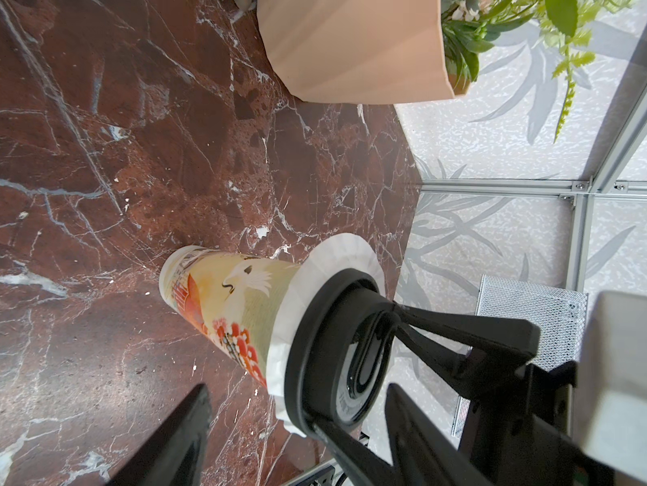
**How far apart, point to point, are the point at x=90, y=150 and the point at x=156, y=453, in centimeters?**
20.4 centimeters.

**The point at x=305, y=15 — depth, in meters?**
0.239 meters.

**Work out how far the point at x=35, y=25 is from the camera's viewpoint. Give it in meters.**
0.148 meters.

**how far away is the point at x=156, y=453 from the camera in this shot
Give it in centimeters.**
6.1 centimeters.

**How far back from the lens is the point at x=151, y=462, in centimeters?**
5.9 centimeters.

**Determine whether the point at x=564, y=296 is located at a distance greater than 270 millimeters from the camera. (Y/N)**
Y.

